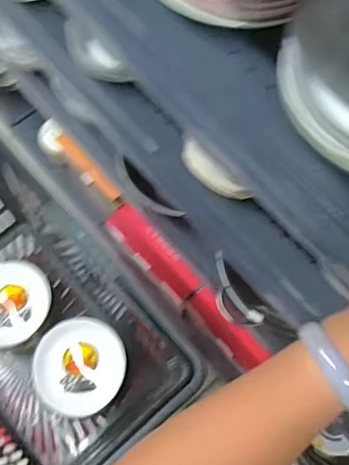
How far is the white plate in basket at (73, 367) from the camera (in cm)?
69.9
